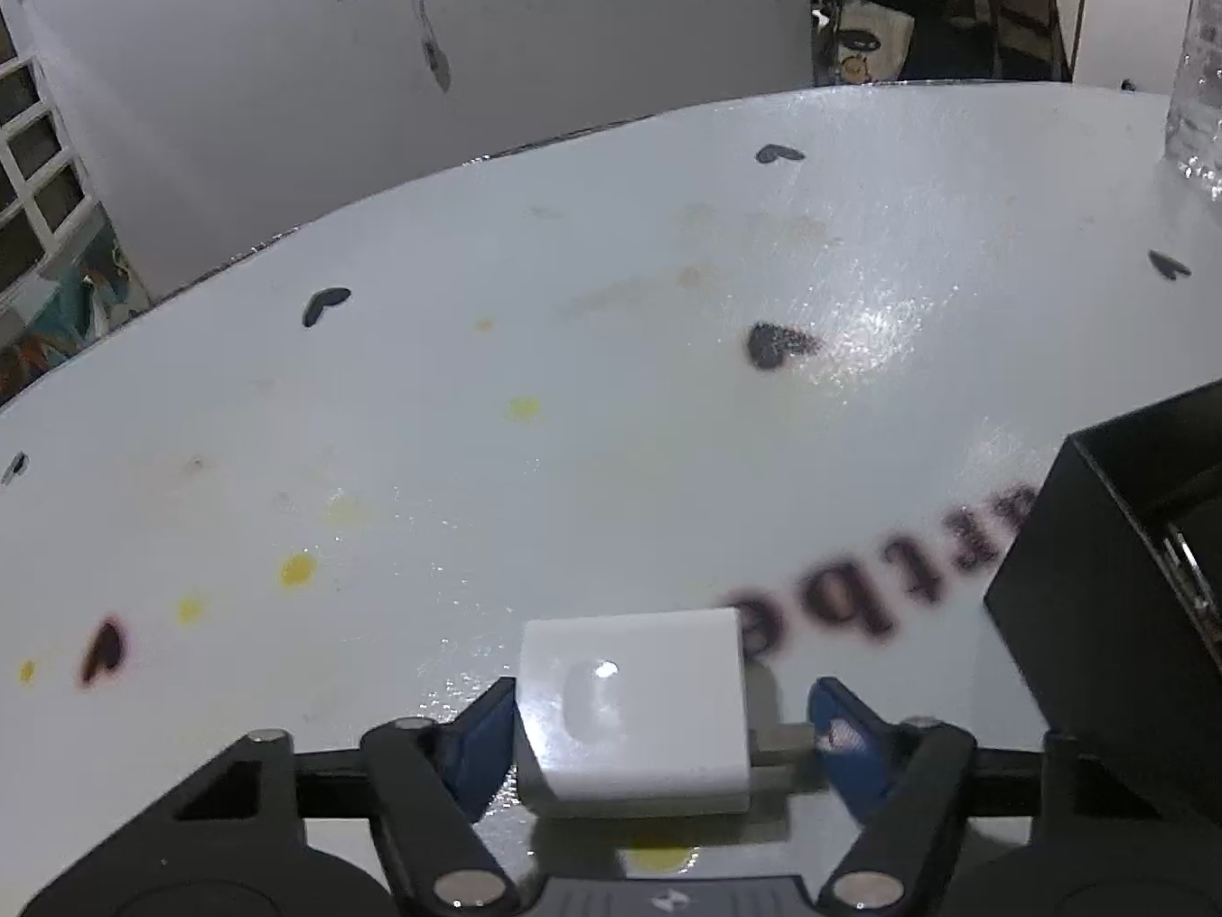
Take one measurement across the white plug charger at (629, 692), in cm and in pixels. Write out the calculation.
True size ~ 4.5 cm
Endpoints: (626, 615), (635, 816)
Size in pixels = sqrt((635 - 626)**2 + (816 - 615)**2) = 201 px
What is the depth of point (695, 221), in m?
0.290
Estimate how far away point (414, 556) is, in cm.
20.0
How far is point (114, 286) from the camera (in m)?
0.669
